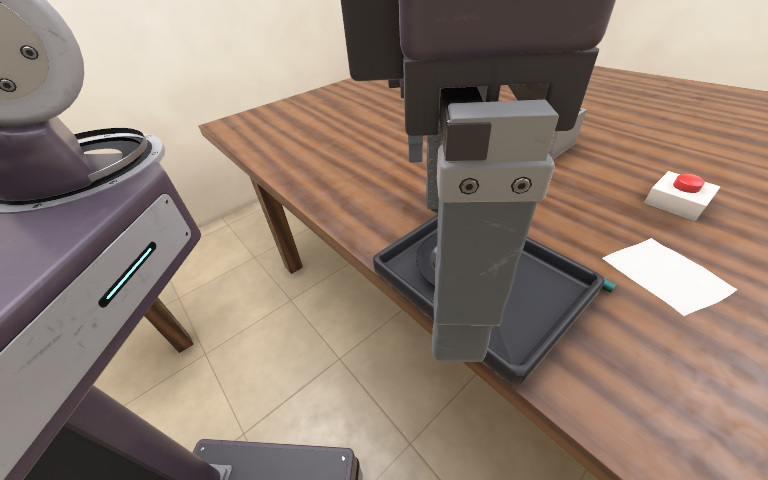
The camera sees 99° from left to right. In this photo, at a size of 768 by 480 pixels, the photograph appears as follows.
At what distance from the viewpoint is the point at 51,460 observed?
428mm

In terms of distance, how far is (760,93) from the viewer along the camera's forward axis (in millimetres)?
1070

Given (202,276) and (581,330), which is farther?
(202,276)

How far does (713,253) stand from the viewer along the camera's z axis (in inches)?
22.66

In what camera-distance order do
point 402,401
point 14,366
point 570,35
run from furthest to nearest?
1. point 402,401
2. point 14,366
3. point 570,35

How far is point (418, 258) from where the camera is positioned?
585 mm

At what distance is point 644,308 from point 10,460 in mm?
687

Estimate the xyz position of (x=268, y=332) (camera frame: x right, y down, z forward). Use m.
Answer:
(-0.498, 0.399, 1.411)

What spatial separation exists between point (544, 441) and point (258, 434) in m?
0.939

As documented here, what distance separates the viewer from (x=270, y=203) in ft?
4.545

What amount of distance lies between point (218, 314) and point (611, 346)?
4.964 ft

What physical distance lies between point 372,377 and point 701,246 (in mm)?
1023

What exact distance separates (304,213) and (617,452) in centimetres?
65.8

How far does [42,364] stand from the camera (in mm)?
195

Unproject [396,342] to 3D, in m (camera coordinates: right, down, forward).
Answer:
(0.051, 0.418, 1.333)

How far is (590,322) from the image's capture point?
1.613 feet

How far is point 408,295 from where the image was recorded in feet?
1.744

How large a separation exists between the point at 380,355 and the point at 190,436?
706 mm

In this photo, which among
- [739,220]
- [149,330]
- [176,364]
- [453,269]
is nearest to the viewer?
[453,269]

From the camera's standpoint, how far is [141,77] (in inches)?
58.96

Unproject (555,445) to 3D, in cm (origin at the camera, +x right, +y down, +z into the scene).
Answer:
(53.9, 64.6, 102.7)

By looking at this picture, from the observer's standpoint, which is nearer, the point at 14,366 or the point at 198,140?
the point at 14,366

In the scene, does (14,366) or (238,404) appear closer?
(14,366)
